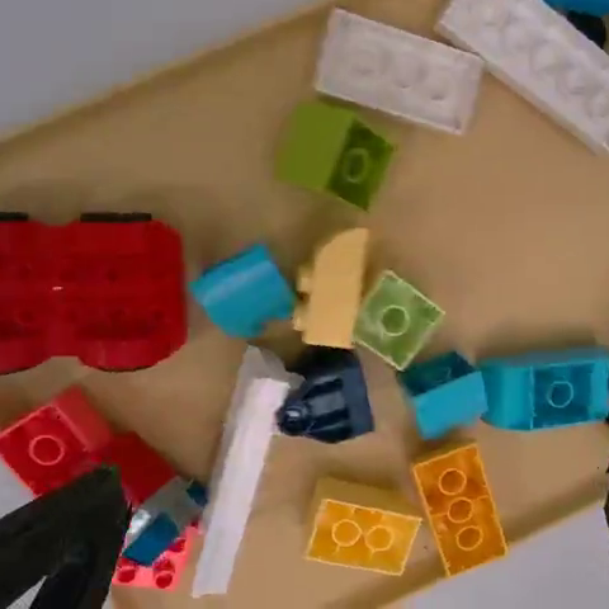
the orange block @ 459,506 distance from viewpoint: 0.236 m
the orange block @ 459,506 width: 0.031 m
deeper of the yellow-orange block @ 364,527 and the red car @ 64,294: the yellow-orange block
